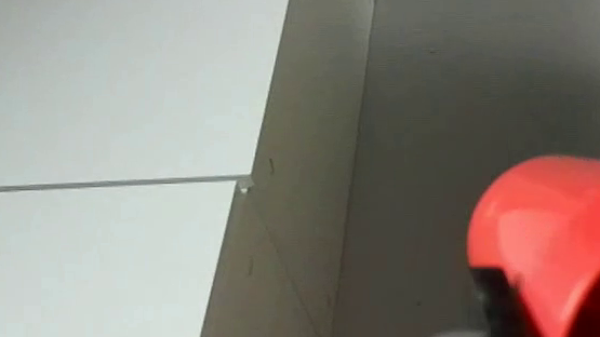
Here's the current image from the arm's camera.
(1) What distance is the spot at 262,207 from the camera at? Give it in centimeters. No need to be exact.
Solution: 59 centimeters
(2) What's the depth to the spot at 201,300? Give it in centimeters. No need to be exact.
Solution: 50 centimeters
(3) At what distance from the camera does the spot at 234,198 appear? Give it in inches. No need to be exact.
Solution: 22 inches
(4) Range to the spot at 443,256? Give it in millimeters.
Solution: 763 millimeters
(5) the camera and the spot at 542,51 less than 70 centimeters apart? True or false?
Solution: False
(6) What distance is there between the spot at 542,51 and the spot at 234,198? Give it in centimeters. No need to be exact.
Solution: 51 centimeters
